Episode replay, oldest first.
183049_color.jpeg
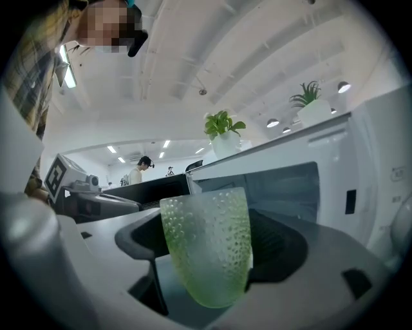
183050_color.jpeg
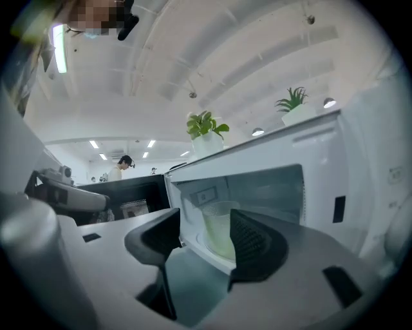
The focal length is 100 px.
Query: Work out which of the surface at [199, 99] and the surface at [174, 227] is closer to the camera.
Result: the surface at [174, 227]
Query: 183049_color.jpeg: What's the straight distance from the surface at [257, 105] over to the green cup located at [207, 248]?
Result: Best guess: 4.933 m.
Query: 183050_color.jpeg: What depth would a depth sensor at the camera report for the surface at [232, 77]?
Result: That's 2.412 m.
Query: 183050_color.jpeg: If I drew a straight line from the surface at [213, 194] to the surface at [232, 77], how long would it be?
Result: It's about 3.570 m.
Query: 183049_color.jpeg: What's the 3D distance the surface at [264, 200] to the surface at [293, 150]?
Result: Roughly 0.360 m.
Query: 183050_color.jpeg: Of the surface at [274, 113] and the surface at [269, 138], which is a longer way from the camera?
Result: The surface at [274, 113] is further away.
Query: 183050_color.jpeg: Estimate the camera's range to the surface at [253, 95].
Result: The camera is 3.049 m from the surface at [253, 95].
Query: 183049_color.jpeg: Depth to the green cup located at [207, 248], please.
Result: Depth: 0.082 m.
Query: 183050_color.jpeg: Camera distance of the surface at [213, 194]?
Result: Approximately 0.395 m.
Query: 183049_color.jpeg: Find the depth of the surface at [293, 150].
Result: 0.078 m from the camera.
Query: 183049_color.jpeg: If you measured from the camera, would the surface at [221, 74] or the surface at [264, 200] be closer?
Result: The surface at [264, 200] is the nearer one.
